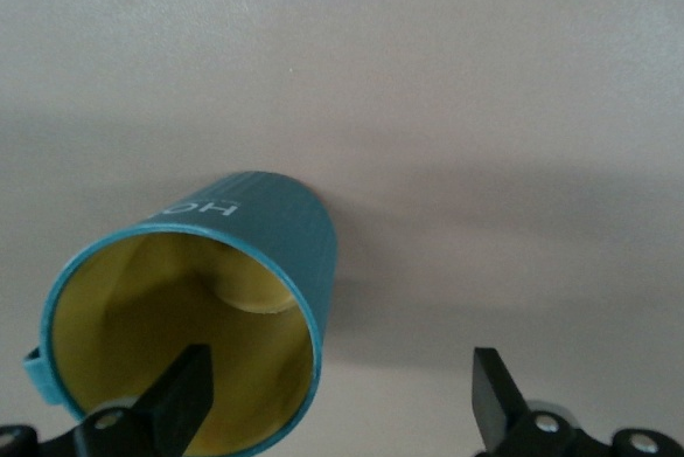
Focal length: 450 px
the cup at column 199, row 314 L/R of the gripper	Left
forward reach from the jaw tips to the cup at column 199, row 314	1.9 inches
